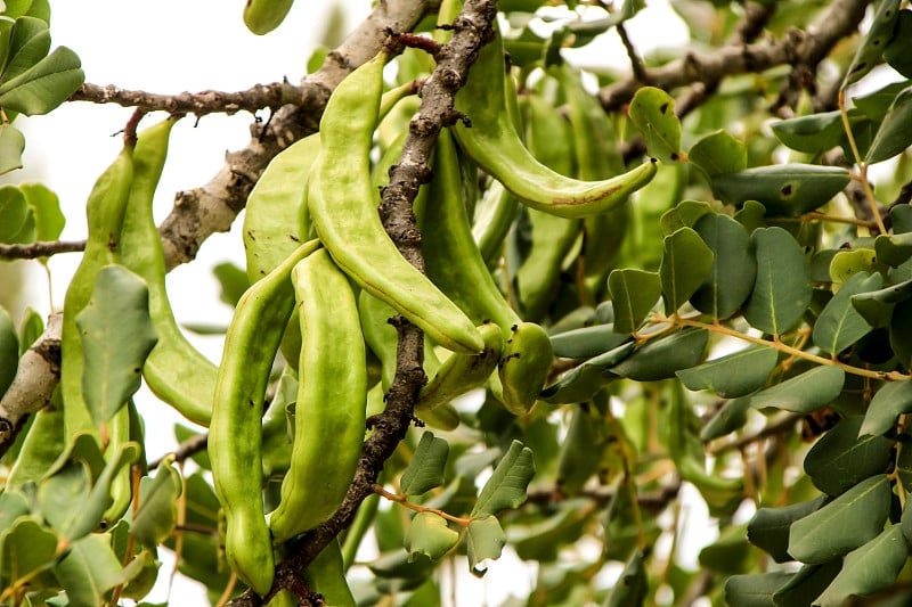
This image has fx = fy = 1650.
the green leaf at pixel [114, 339] physical width (cm):
2.9
the brown branch at pixel [196, 100] physical width (cm):
1.0
the green pod with ridges at pixel [246, 421] physical width (cm):
2.0
the long seed pod at pixel [360, 215] physical width (cm):
2.6
the green leaf at pixel [114, 339] length estimate (cm):
6.2
the long seed pod at pixel [360, 215] camera range (cm):
70.6
the green pod with ridges at pixel [246, 421] estimated length (cm):
13.5
